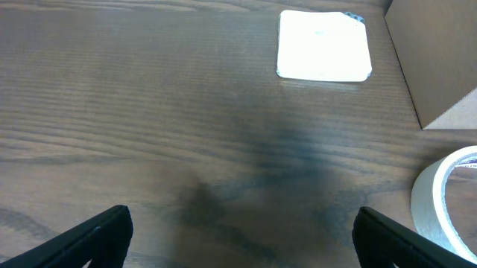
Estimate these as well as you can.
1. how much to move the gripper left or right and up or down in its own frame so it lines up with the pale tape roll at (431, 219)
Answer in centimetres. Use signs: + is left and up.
(-11.5, -3.6)
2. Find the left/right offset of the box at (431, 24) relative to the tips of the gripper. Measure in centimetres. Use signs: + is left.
-14.5
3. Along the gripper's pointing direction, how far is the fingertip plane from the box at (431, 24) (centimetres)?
13.0
